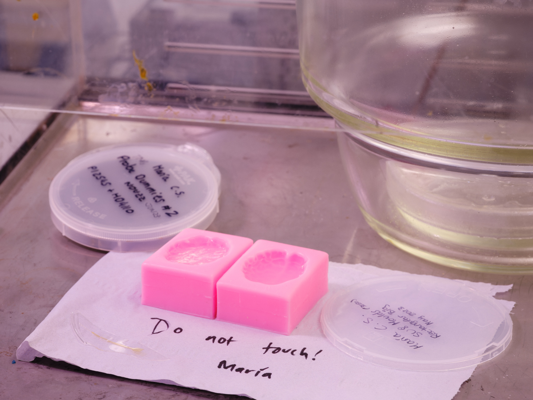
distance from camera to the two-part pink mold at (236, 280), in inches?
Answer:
approximately 18.3 in
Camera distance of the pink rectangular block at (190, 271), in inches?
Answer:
approximately 18.5 in
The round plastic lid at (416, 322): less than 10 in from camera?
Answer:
no
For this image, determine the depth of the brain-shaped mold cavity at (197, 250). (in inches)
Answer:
approximately 19.7 in
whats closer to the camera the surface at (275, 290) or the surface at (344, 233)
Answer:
the surface at (275, 290)
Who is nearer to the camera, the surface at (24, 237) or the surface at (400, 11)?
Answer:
the surface at (400, 11)
